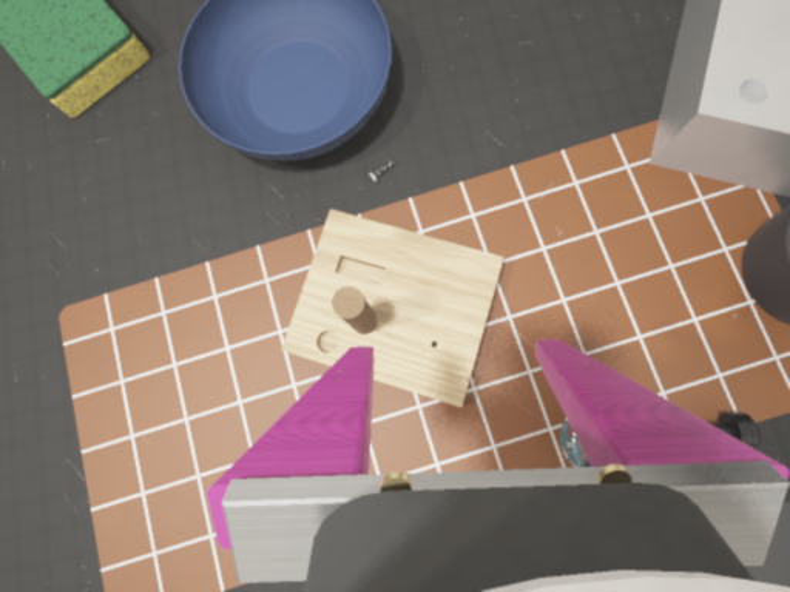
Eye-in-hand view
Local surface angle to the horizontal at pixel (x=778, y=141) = 90°
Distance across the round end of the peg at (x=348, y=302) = 16 mm
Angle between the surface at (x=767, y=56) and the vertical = 90°
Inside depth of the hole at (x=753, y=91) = 8 mm
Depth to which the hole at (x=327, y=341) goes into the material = 7 mm
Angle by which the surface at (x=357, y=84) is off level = 23°
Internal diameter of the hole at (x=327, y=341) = 14 mm
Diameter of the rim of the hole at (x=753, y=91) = 15 mm
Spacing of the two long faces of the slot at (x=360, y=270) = 12 mm
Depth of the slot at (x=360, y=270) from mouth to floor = 7 mm
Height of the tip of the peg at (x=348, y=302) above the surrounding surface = 66 mm
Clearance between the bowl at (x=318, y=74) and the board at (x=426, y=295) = 36 mm
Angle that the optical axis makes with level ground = 78°
